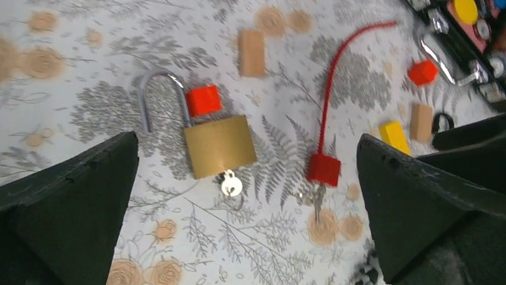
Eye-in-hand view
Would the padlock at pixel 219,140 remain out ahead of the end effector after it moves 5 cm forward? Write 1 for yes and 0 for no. 1
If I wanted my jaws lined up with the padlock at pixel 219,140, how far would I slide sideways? Left 2.7 cm.
